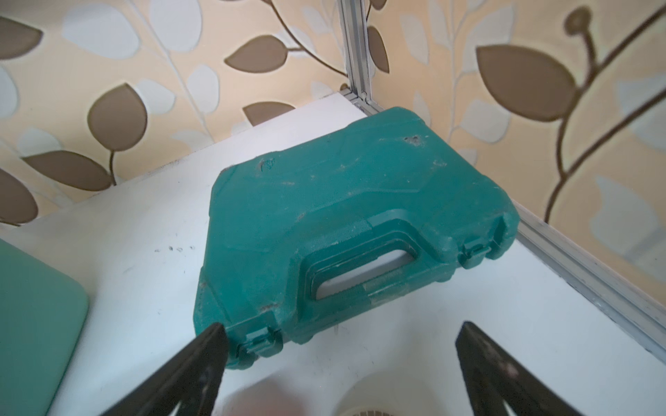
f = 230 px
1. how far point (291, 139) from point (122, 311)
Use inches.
11.8 in
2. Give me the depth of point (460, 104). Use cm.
27.9 cm
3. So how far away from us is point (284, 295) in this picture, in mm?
158 mm
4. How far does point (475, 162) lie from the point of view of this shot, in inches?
11.4 in
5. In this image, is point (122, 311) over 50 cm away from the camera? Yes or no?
no
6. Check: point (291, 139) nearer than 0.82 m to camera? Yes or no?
yes
